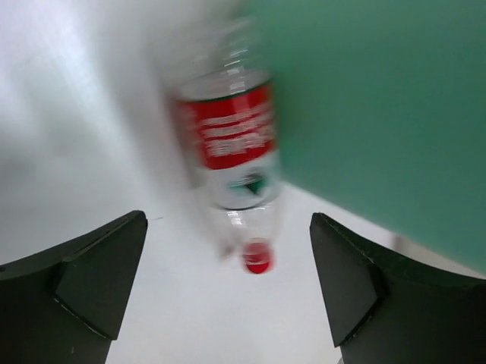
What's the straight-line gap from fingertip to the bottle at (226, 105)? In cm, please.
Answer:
8.2
